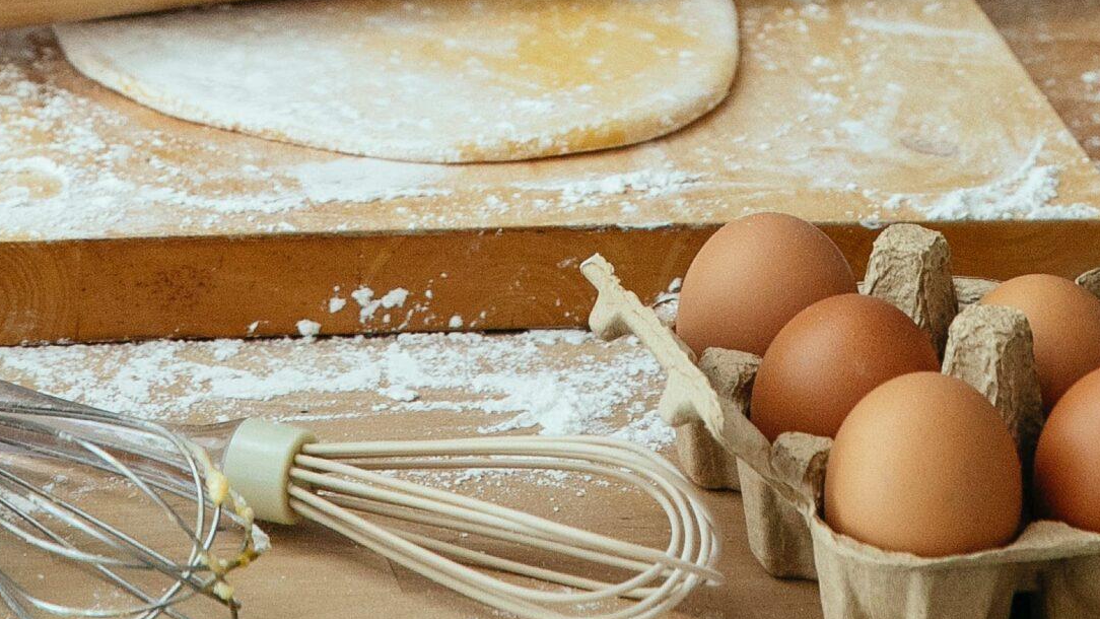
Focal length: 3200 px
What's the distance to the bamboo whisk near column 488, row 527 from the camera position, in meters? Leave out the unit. 0.698
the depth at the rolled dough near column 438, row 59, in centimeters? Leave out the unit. 94.3
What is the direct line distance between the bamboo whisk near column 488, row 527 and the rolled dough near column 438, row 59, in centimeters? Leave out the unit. 26.3
